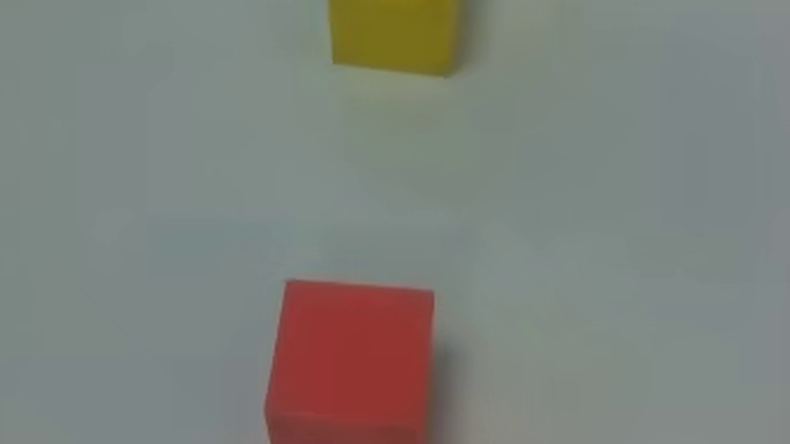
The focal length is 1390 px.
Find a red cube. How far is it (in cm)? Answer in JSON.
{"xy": [349, 378], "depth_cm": 35.7}
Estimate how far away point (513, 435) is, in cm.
38.3
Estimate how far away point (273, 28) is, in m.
0.484
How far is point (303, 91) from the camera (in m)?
0.465
